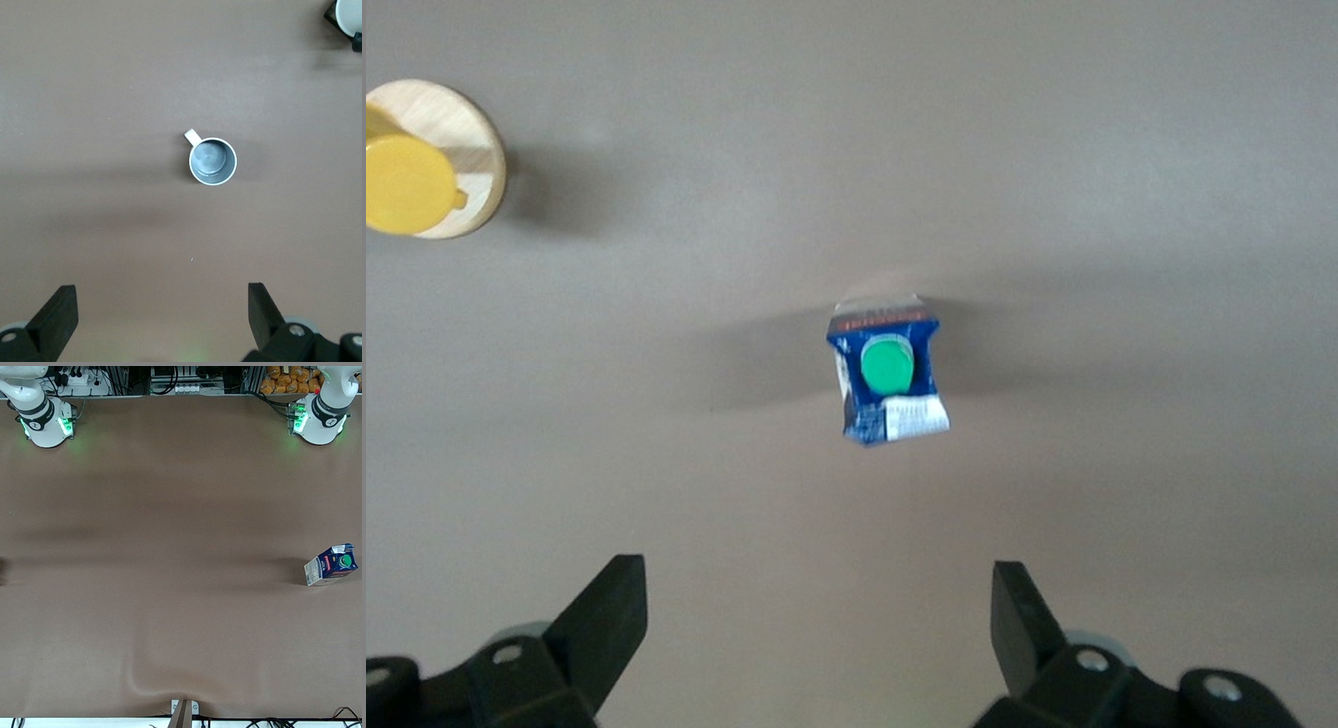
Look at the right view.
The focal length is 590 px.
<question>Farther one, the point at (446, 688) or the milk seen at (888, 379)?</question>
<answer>The milk seen at (888, 379), I'd say.</answer>
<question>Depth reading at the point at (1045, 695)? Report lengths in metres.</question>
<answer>That's 0.094 m.</answer>
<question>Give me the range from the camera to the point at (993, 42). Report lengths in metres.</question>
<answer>I'd estimate 0.502 m.</answer>
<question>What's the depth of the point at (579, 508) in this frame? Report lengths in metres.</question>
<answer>The camera is 0.586 m from the point at (579, 508).</answer>
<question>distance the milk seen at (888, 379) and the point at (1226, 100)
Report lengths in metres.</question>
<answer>That's roughly 0.425 m.</answer>
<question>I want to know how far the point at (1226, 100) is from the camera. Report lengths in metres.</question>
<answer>Roughly 0.514 m.</answer>
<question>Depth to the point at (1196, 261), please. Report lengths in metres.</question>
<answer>0.543 m, roughly.</answer>
